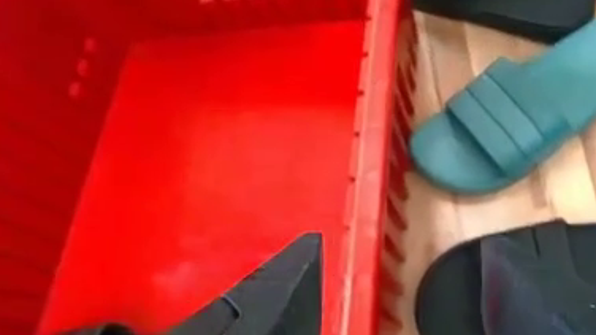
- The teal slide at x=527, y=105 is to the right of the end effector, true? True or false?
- true
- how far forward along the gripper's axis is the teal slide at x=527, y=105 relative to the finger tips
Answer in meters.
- Estimated 0.39 meters.
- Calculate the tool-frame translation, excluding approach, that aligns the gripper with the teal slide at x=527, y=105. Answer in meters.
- The gripper should go 0.14 meters right and 0.05 meters down.
